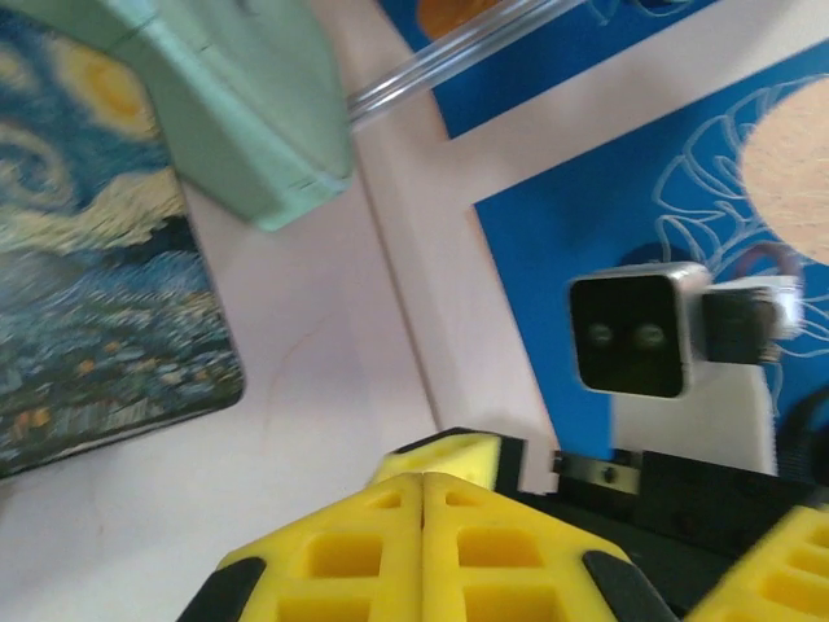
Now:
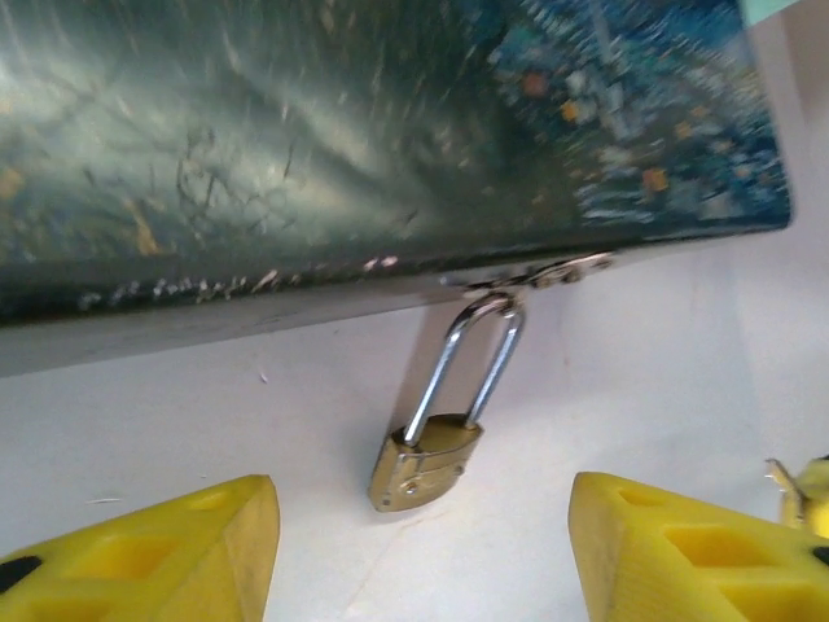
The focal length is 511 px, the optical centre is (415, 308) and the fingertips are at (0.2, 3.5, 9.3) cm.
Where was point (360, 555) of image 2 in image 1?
out of view
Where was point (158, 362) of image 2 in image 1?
out of view
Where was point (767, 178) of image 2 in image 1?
[207, 373]
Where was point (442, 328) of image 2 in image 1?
out of view
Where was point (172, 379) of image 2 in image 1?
out of view
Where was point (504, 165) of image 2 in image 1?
out of view
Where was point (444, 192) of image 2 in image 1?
out of view
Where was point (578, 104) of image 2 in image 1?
out of view
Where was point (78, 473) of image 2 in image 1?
out of view
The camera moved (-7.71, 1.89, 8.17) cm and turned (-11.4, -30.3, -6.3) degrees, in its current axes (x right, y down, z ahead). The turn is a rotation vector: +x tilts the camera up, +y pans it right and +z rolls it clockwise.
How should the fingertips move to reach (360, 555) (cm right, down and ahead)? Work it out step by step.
Match in image 1: out of view, so can't triangulate
Estimated depth ≈ 14.8 cm
Right of the camera = (x − centre x) × depth ÷ focal length = (360 − 415) × 14.8 ÷ 511 = -1.6 cm
Down from the camera = (y − centre y) × depth ÷ focal length = (555 − 308) × 14.8 ÷ 511 = 7.2 cm
Offset = (right, down, depth) − fingertips = (-1.6, 7.2, 14.8) − (0.2, 3.5, 9.3) = (-1.8, 3.7, 5.5) cm
Between the fingers? no
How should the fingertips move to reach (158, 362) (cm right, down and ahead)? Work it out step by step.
Match in image 1: out of view, so can't triangulate
Estimated depth ≈ 12.4 cm
Right of the camera = (x − centre x) × depth ÷ focal length = (158 − 415) × 12.4 ÷ 511 = -6.2 cm
Down from the camera = (y − centre y) × depth ÷ focal length = (362 − 308) × 12.4 ÷ 511 = 1.3 cm
Offset = (right, down, depth) − fingertips = (-6.2, 1.3, 12.4) − (0.2, 3.5, 9.3) = (-6.4, -2.2, 3.1) cm
Between the fingers? no
